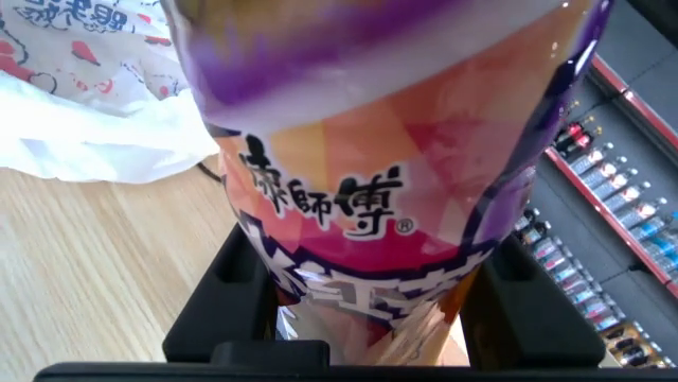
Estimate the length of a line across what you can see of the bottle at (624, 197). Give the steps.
Physical size ≈ 22.1 cm
Edge pixels: (607, 207), (650, 184)
Size in pixels = √((650 - 607)² + (207 - 184)²) = 49 px
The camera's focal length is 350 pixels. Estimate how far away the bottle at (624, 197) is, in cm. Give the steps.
Distance from the camera = focal length · physical size / size in pixels = 350 · 22.1 / 49 = 157.9 cm
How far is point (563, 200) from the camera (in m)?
1.84
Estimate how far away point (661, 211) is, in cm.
158.6
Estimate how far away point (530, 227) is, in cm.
177.0
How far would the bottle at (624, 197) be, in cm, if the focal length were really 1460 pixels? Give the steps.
Distance from the camera = focal length · physical size / size in pixels = 1460 · 22.1 / 49 = 658.5 cm
